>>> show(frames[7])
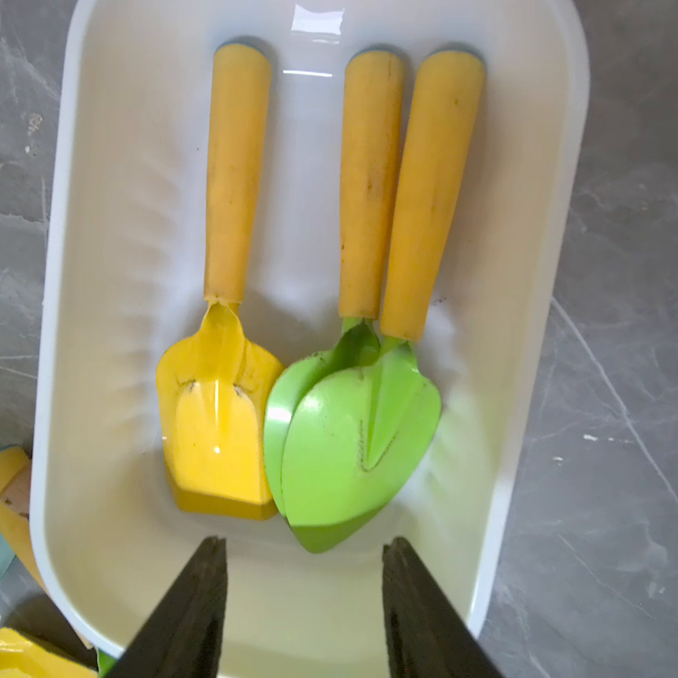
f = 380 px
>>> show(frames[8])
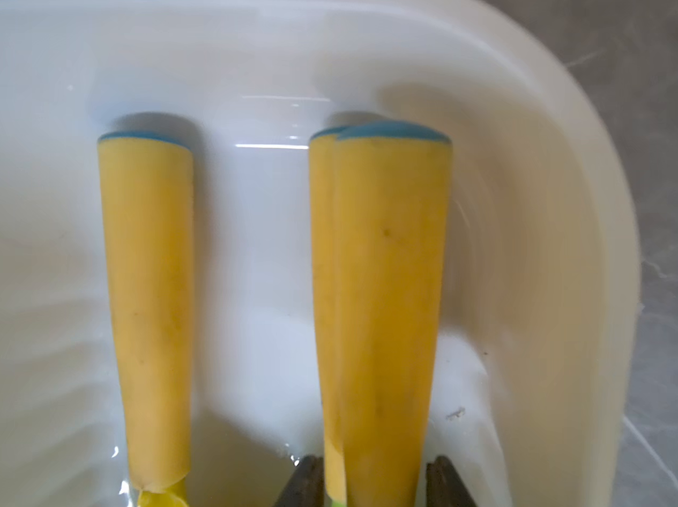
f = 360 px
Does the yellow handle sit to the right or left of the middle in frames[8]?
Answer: Left.
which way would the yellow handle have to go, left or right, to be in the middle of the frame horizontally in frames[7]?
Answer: Left.
